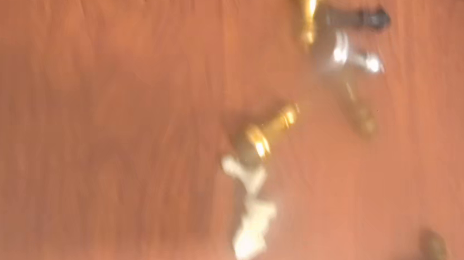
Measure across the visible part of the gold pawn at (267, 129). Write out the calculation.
Actual span: about 4.2 cm
Edge pixels: (241, 162), (287, 104)
Apparent span = sqrt((287 - 241)^2 + (162 - 104)^2) = 74 px
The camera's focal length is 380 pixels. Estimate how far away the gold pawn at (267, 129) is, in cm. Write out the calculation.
Depth = focal length * actual span / apparent span = 380 * 4.2 / 74 = 21.6 cm
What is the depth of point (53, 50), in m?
0.21
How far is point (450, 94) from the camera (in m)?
0.24
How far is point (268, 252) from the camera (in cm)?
20.6
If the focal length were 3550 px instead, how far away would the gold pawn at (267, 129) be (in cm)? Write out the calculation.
Depth = focal length * actual span / apparent span = 3550 * 4.2 / 74 = 201.5 cm
